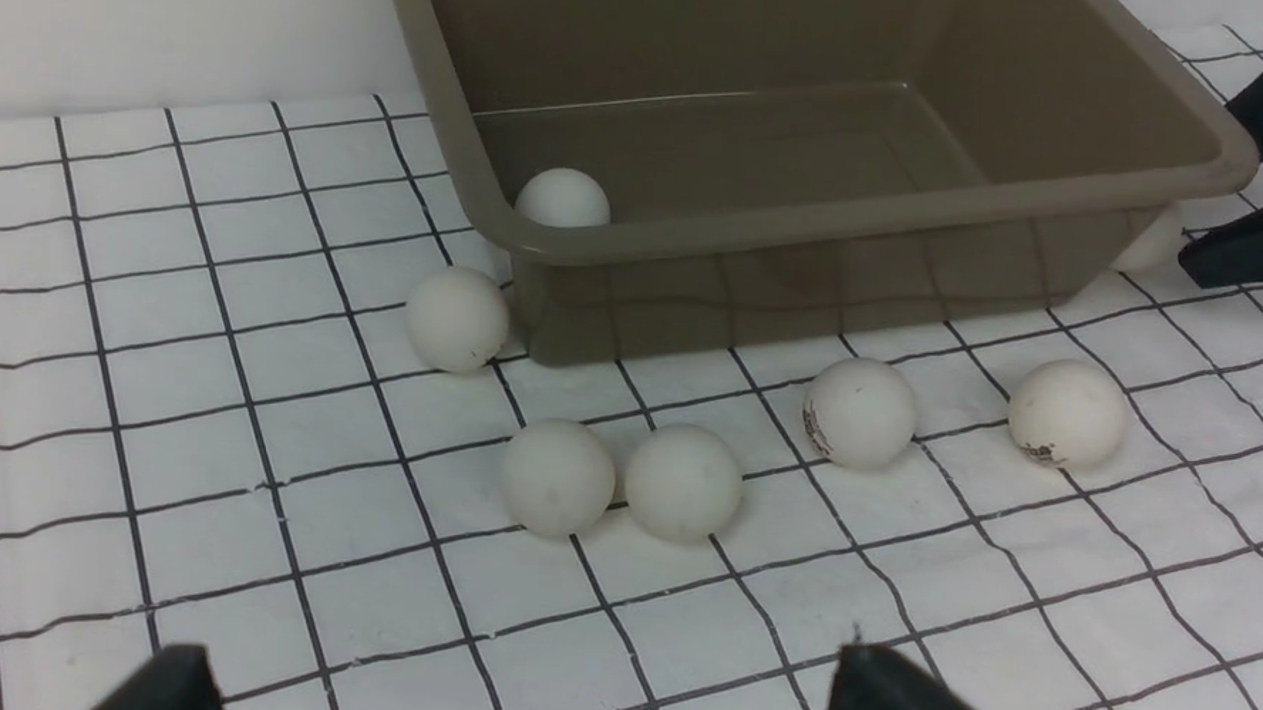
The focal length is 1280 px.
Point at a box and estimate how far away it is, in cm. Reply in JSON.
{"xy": [882, 124], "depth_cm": 64.0}
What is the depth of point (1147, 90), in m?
0.52
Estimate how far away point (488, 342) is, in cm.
48.4
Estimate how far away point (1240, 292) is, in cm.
57.4
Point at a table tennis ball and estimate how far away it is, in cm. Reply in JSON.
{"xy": [686, 484], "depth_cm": 43.3}
